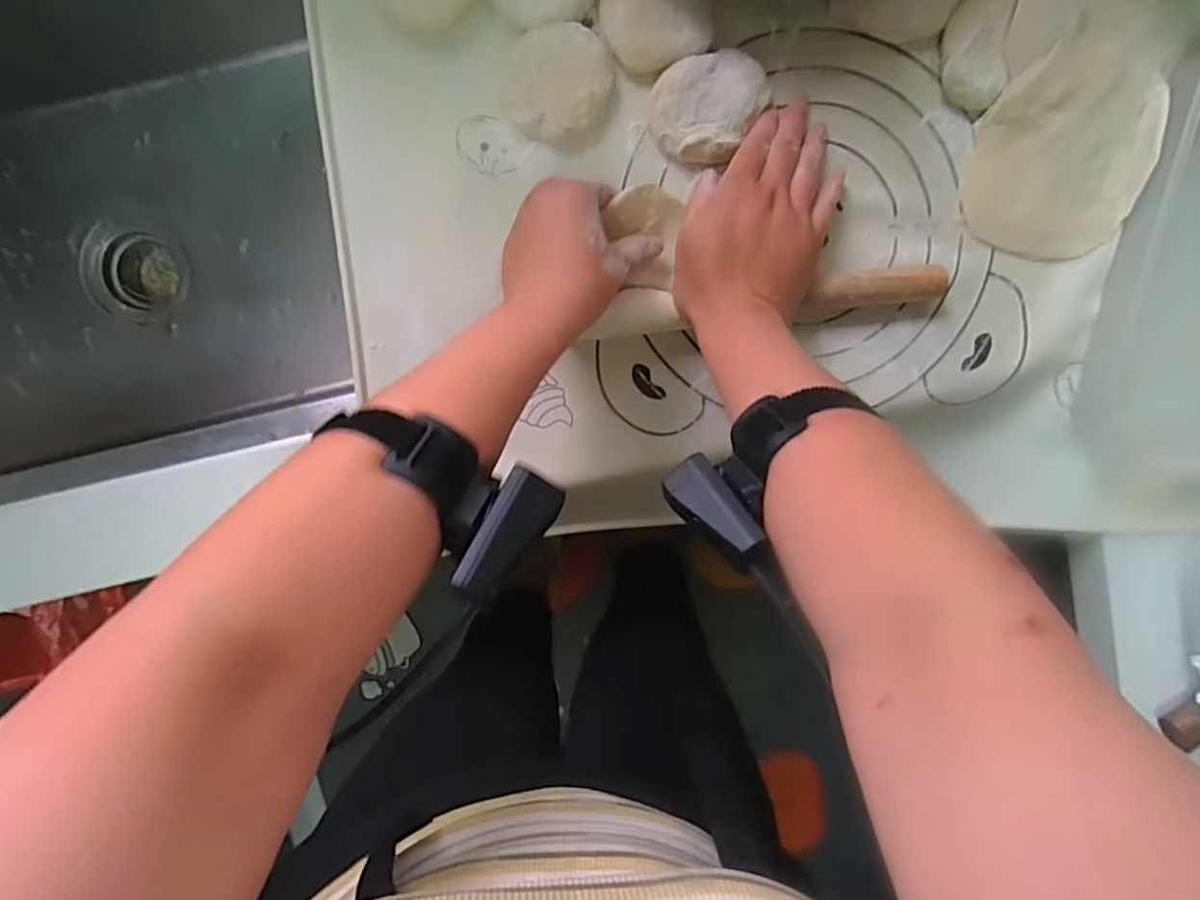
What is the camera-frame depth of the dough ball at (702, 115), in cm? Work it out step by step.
Edge pixels: (648, 104), (769, 103)
True size parallel to the image plane ≈ 8.6 cm
Apparent size = √((769 - 648)² + (104 - 103)²) = 121 px
Focal length ≈ 630 px
Distance from the camera = focal length · true size / apparent size = 630 · 8.6 / 121 = 44.8 cm
